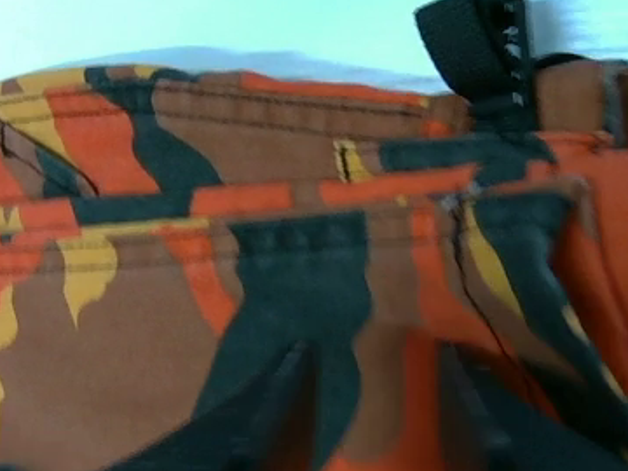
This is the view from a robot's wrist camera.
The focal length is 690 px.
Q: distance from camera to the black strap at (480,37)?
A: Roughly 13.4 centimetres.
Q: Depth estimate for the orange cloth at (170,246), please.
A: Its depth is about 17.9 centimetres.
Q: Depth of point (489,257) from the viewer?
A: 11.9 centimetres from the camera.
Q: How far is point (475,320) from me, looking through this camera?
A: Maybe 12.8 centimetres.
